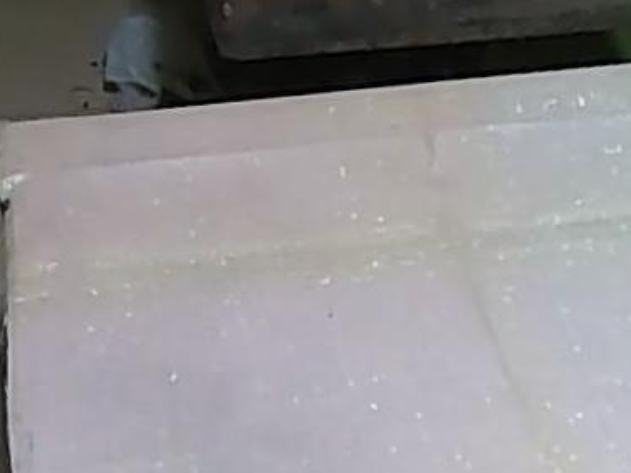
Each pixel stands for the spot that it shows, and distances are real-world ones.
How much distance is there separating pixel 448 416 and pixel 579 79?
346 mm

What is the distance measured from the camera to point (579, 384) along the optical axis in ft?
2.28

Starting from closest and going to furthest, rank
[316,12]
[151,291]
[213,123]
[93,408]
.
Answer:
[93,408], [151,291], [213,123], [316,12]

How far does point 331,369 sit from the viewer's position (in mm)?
689

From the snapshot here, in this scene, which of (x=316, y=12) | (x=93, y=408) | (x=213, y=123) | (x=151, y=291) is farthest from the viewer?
(x=316, y=12)

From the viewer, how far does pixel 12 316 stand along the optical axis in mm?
698

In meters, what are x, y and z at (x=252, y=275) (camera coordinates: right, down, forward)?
(-0.045, 0.028, 0.740)

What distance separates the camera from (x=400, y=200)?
78.6cm

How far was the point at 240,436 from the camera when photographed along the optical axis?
0.66 m

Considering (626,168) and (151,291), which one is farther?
(626,168)

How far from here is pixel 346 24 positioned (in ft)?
3.06

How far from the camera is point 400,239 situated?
768 millimetres

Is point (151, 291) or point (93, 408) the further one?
point (151, 291)

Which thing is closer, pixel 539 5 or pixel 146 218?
pixel 146 218

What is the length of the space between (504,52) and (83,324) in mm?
448

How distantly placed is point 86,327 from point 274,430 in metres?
0.15

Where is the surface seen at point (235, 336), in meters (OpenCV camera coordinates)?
(-0.054, 0.068, 0.706)

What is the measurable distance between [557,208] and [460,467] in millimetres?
234

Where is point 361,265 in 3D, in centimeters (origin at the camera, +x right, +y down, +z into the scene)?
(3.2, 2.1, 74.8)

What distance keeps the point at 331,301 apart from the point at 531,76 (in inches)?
11.28

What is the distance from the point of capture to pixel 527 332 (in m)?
0.73

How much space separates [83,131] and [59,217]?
8.3 centimetres

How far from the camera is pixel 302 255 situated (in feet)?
2.45
